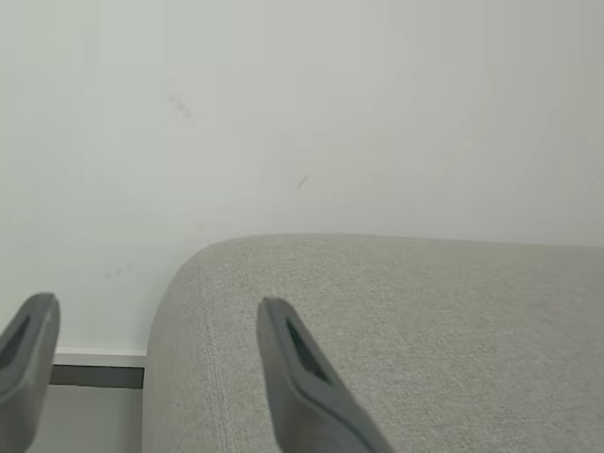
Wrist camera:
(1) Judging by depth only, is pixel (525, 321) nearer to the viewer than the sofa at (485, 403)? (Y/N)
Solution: N
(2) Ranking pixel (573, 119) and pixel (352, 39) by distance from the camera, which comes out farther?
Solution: Pixel (573, 119)
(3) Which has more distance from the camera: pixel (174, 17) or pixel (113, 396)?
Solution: Pixel (113, 396)
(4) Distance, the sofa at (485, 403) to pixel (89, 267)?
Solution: 50.5 centimetres
